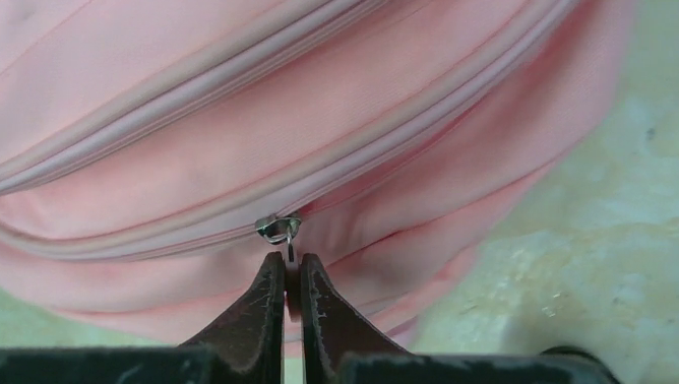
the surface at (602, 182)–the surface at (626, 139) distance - 2.3 cm.
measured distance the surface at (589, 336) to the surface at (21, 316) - 33.4 cm.
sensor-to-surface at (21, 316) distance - 26.9 cm.
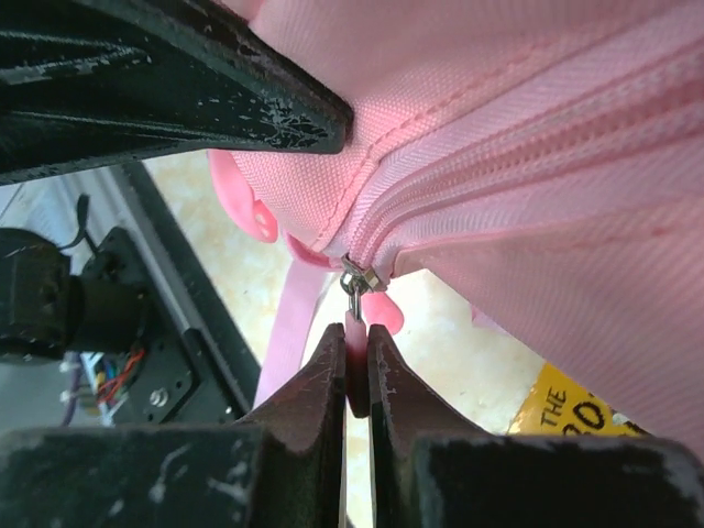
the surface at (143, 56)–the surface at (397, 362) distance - 7.8 cm.
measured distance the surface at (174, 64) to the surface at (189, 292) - 37.3 cm.
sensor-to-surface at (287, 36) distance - 7.8 cm.
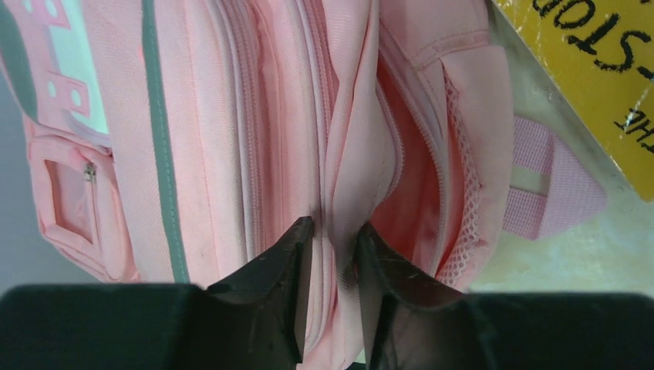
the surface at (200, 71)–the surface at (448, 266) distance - 13.4 cm.
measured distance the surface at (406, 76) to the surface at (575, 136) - 9.7 cm.
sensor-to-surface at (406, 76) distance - 12.2 cm.
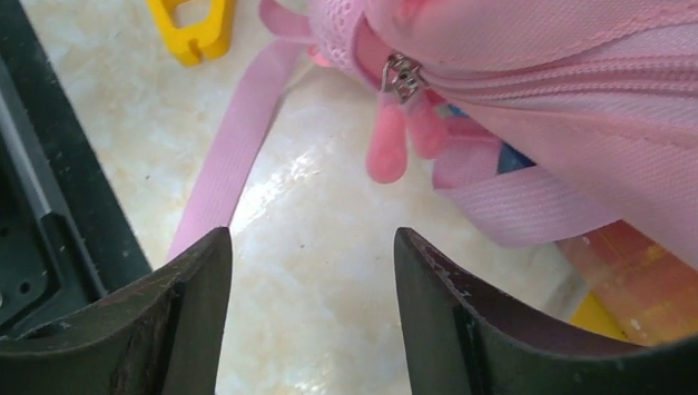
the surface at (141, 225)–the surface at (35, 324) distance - 8.1 cm.
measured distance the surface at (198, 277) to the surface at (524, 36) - 8.2 cm.
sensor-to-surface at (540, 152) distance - 11.1 cm.
